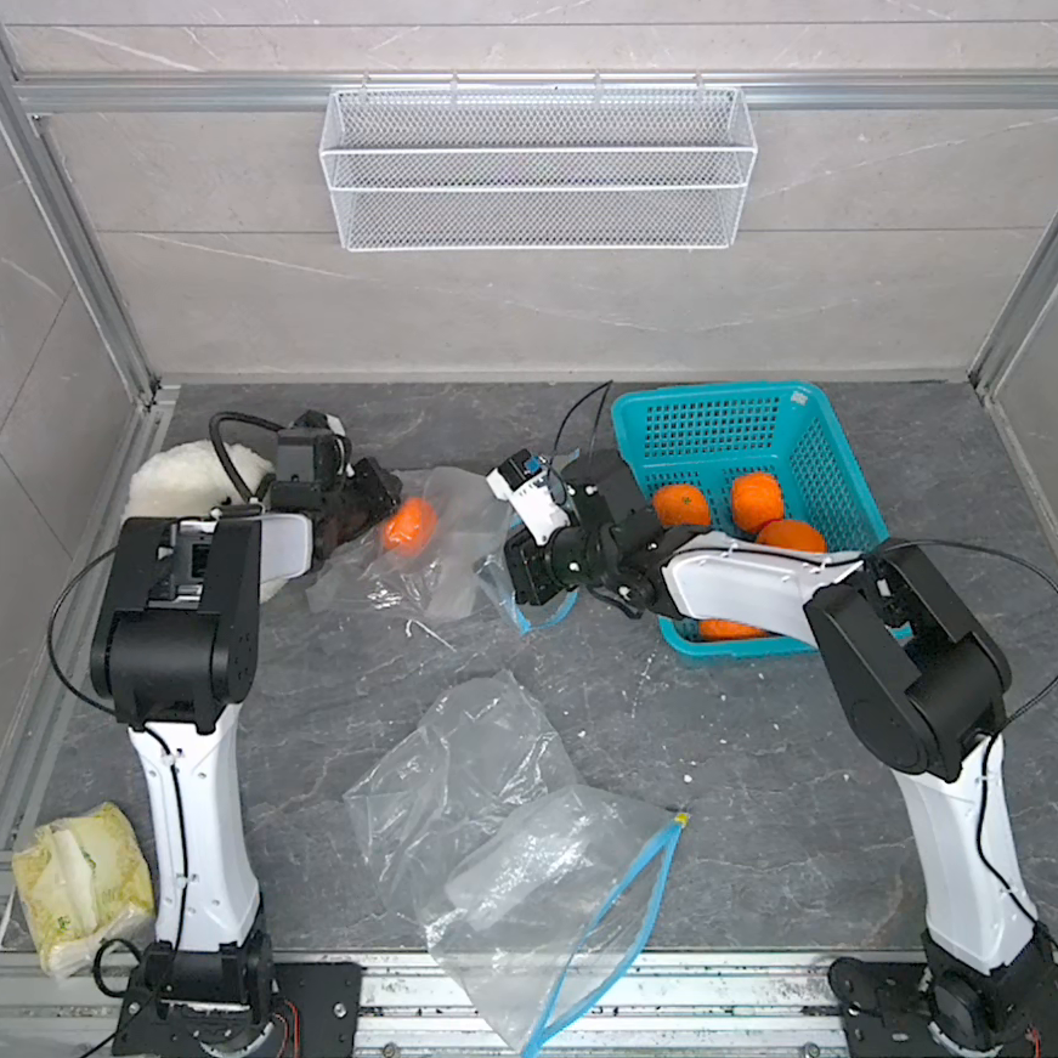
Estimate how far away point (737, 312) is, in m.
1.179
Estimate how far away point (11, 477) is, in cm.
97.3
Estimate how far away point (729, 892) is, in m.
0.816
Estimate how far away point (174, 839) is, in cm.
61.4
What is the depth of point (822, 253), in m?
1.106
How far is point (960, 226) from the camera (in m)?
1.081
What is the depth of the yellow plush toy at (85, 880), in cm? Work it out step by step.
Edges: (65, 816), (105, 944)
Physical size ≈ 11.8 cm
Size in pixels = √((105 − 65)² + (944 − 816)²) = 134 px
Focal length ≈ 890 px
Depth = focal length × physical size / size in pixels = 890 × 11.8 / 134 = 78.4 cm
